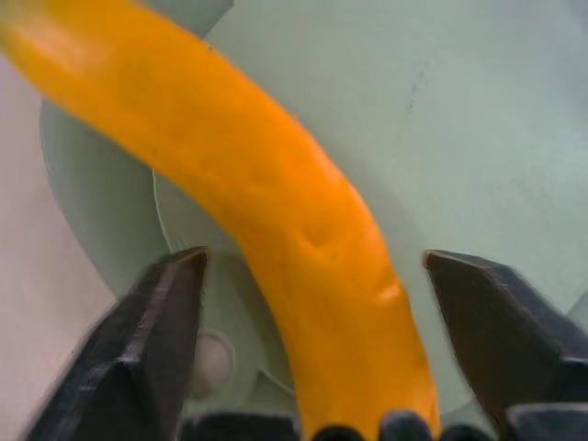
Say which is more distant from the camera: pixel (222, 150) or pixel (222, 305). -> pixel (222, 305)
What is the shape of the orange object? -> The orange object is long and curved.
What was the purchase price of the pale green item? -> The purchase price of the pale green item cannot be determined from the photo.
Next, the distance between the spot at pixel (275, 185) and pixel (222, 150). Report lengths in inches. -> 0.6
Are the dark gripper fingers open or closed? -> The dark gripper fingers are open, with a gap between them.
